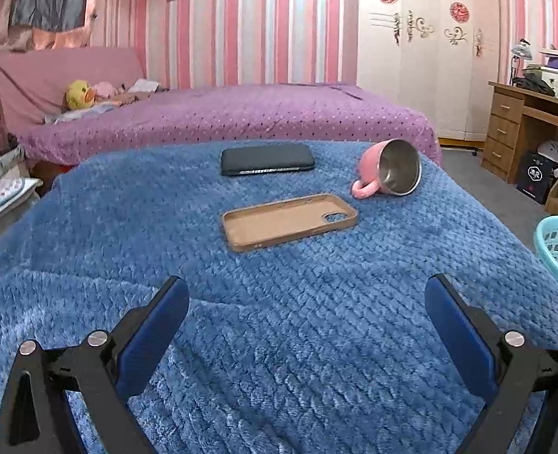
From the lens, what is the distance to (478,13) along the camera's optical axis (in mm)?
1702

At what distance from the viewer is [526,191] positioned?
148.4 centimetres

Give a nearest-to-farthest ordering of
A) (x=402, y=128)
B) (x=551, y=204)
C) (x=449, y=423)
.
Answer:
(x=449, y=423)
(x=402, y=128)
(x=551, y=204)

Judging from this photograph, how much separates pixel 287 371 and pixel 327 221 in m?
0.192

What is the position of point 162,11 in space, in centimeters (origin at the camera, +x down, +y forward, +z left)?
(-222.1, 226.7, 131.8)

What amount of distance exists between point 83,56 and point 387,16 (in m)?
2.563

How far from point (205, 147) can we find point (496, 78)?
120.02 inches

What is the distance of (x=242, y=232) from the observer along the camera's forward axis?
31.5cm

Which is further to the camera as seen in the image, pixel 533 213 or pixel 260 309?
pixel 533 213

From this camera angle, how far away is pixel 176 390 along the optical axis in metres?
0.157

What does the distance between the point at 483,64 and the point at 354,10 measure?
1.393 m

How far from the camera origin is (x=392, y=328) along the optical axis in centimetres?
19.7

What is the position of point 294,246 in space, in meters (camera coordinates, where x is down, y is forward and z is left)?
(0.020, 0.290, -0.016)

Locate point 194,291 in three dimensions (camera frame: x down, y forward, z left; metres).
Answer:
(0.056, 0.240, 0.074)

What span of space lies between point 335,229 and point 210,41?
298.4 cm

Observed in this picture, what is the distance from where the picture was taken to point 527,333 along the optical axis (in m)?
0.164

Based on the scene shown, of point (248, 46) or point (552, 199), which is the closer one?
point (552, 199)

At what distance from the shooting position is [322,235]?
306 mm

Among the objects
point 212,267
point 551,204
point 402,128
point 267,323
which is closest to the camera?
point 267,323

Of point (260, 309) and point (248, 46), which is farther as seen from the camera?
point (248, 46)

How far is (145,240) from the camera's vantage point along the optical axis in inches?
11.99

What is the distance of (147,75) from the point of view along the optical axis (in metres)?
2.633

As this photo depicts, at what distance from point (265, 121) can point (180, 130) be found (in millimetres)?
340
